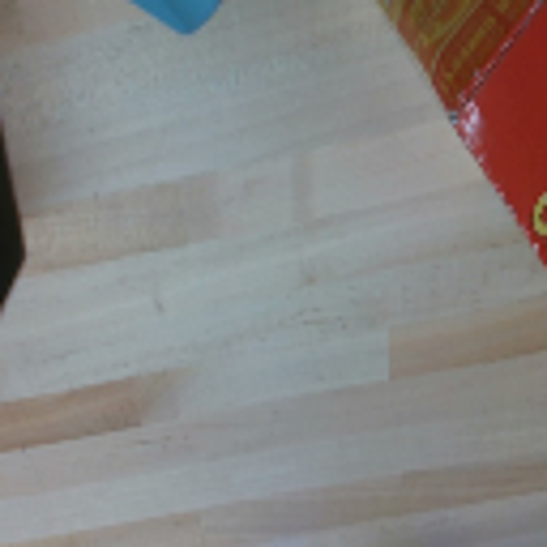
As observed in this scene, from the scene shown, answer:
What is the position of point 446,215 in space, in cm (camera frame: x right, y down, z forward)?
(11.5, -2.8, 35.3)

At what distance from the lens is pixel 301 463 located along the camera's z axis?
433 mm

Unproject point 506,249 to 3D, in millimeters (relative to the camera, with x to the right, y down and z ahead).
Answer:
(158, -11, 362)

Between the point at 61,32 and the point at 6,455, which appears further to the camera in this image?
the point at 6,455

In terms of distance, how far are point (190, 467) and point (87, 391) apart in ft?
0.310

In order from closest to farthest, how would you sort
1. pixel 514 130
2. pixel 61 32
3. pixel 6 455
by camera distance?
pixel 514 130 → pixel 61 32 → pixel 6 455

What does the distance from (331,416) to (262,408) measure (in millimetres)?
54

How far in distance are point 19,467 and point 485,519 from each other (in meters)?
0.390

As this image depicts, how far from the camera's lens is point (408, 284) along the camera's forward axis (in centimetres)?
37.2

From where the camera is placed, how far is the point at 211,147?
0.335 m

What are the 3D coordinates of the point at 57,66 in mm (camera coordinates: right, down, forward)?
(-129, -92, 316)

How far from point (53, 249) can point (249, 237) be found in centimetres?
13.4

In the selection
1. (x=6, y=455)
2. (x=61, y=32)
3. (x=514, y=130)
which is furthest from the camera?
(x=6, y=455)

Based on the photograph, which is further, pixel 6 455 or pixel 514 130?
pixel 6 455

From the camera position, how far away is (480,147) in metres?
0.176

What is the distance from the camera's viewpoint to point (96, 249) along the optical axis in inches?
14.21

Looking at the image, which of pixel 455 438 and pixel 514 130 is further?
pixel 455 438

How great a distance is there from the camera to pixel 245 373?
40.0cm

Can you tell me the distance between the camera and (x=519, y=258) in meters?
0.365

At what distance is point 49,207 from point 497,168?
281 millimetres

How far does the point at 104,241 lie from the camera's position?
359 millimetres

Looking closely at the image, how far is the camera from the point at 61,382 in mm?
401

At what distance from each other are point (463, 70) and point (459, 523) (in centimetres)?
36.4
